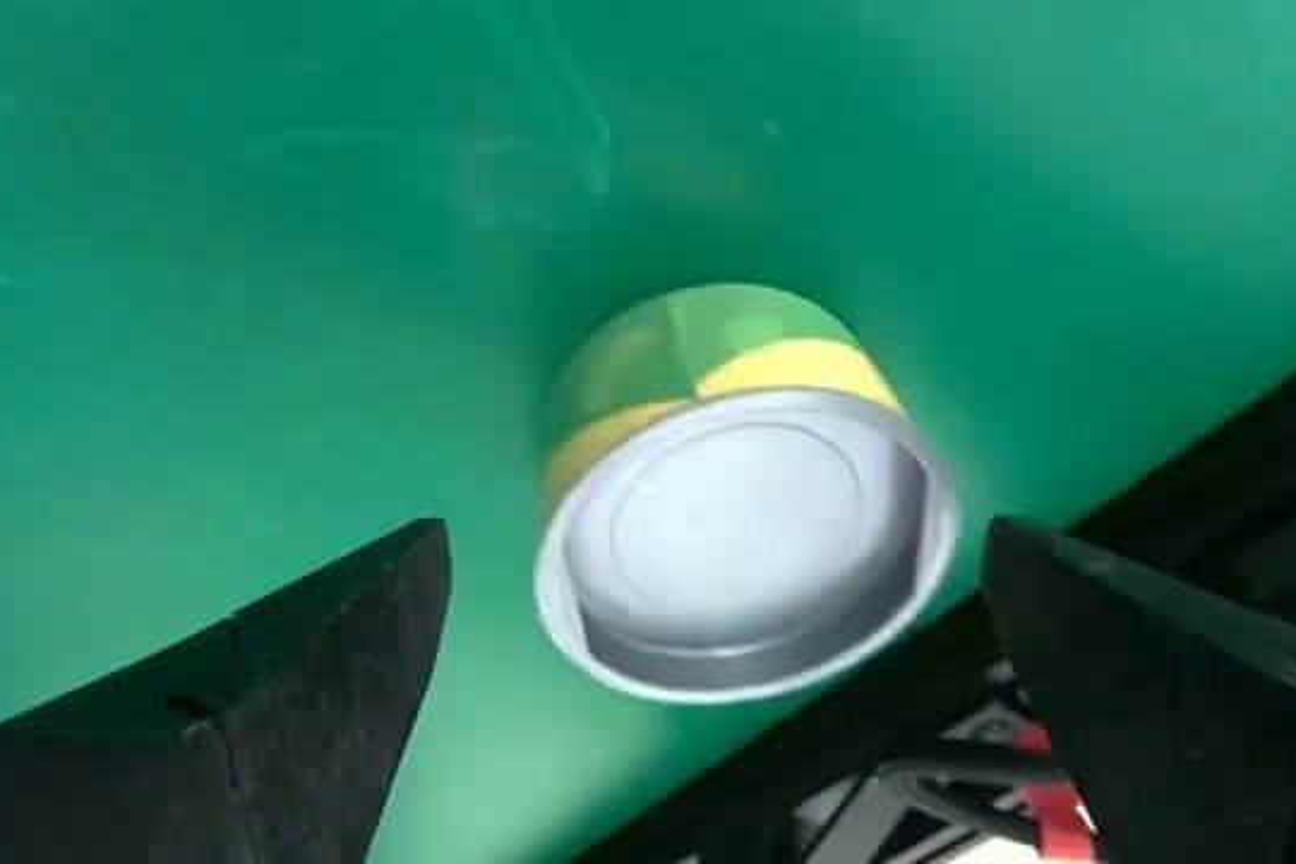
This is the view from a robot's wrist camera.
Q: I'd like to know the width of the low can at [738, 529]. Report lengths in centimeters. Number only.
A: 6.0
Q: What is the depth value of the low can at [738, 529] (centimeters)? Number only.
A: 12.2
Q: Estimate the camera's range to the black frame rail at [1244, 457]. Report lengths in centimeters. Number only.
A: 15.8
